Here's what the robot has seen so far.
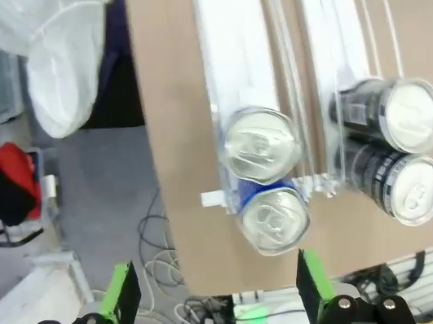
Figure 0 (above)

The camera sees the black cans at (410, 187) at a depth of 18.8 cm.
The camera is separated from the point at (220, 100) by 32.3 cm.
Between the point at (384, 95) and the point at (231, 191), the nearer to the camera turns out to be the point at (384, 95).
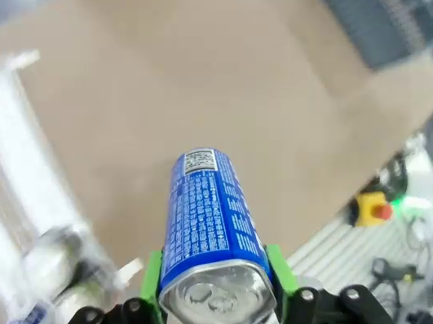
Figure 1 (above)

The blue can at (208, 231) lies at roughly 12.2 cm from the camera.
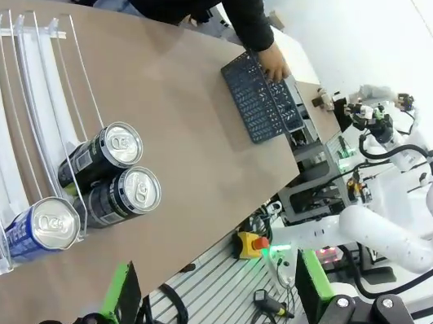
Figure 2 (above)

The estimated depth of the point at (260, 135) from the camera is 93.7 cm.
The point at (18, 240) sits 24.6 cm from the camera.
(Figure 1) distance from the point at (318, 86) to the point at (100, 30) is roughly 39.1 cm
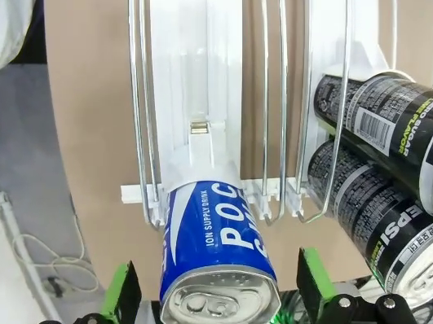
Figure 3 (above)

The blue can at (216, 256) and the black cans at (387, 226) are 9.2 cm apart.
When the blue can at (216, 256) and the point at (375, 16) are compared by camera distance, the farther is the point at (375, 16).
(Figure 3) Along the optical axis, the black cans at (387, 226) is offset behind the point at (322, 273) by 2.2 cm.
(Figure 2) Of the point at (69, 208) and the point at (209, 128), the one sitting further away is the point at (209, 128).
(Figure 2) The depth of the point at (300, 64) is 294.0 cm.
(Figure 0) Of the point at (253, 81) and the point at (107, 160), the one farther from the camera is the point at (107, 160).
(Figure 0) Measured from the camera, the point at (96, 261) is 139.4 cm away.
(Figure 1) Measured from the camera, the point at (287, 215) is 47.1 cm away.
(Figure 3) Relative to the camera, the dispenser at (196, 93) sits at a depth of 21.4 cm.
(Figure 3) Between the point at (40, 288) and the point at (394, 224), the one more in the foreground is the point at (394, 224).
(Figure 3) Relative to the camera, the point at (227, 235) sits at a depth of 12.3 cm.
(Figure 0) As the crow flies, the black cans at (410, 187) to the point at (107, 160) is 128.2 cm.
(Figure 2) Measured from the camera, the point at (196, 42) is 89.2 cm away.
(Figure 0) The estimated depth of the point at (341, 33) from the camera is 30.1 cm.
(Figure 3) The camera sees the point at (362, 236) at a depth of 15.2 cm.
